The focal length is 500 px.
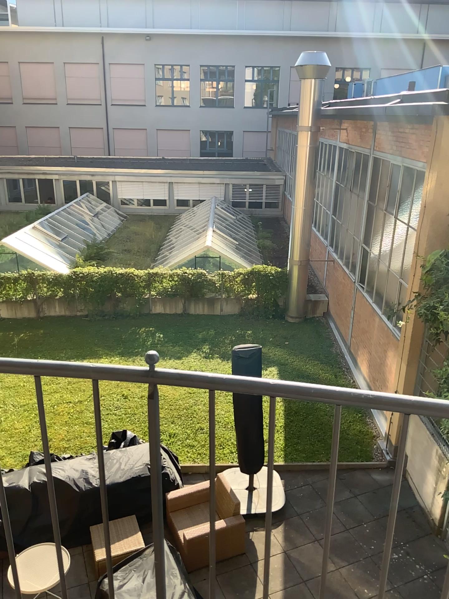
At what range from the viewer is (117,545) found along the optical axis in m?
1.18

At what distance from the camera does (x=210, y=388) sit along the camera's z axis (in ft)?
3.43

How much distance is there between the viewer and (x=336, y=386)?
161cm

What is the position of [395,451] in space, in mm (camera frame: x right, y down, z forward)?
(341, 309, 1000)

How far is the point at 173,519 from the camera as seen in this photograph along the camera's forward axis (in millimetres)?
1151

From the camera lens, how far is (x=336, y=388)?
0.95 m

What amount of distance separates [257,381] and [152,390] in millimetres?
222

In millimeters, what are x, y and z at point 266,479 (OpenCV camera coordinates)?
(88, 388, 1061)

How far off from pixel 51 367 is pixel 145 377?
20 cm

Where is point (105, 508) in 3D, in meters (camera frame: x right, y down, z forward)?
(-0.28, 0.49, 1.15)

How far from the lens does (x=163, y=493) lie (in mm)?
1138

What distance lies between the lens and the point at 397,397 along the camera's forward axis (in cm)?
93

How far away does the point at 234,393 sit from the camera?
1013 millimetres

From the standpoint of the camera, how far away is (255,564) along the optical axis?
1130 millimetres
